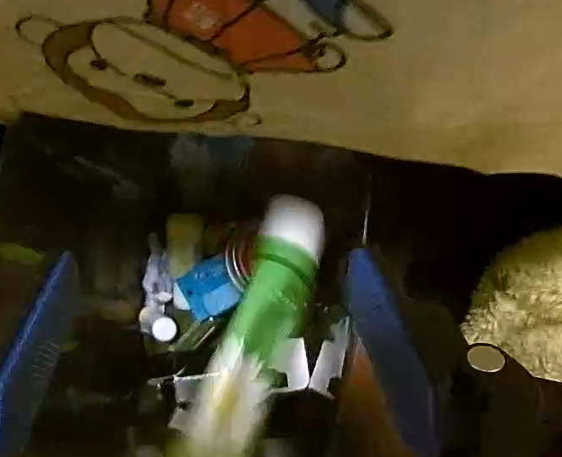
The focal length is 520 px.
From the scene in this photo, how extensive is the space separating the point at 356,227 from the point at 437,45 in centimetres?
15.1

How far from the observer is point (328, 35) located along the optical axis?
119 millimetres

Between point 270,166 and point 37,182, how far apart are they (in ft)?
0.419

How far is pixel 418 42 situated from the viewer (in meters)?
0.114

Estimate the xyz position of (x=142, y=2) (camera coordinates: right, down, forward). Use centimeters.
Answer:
(-3.3, -5.5, 11.6)

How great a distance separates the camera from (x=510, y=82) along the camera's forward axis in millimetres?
124

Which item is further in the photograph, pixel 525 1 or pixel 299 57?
pixel 299 57

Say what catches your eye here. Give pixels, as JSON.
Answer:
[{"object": "green tube", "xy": [252, 334]}]

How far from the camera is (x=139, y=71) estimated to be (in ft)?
0.506

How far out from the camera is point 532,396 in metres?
0.074

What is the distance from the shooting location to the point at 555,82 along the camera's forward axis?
4.68 inches

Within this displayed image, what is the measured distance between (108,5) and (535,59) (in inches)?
4.24

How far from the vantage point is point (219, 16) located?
0.387ft

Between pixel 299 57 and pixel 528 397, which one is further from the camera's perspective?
pixel 299 57

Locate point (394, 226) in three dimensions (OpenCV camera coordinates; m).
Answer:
(0.060, 0.000, 0.274)

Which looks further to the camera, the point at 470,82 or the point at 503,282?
the point at 503,282

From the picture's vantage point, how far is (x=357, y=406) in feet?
0.824

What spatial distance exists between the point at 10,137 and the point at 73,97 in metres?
0.105
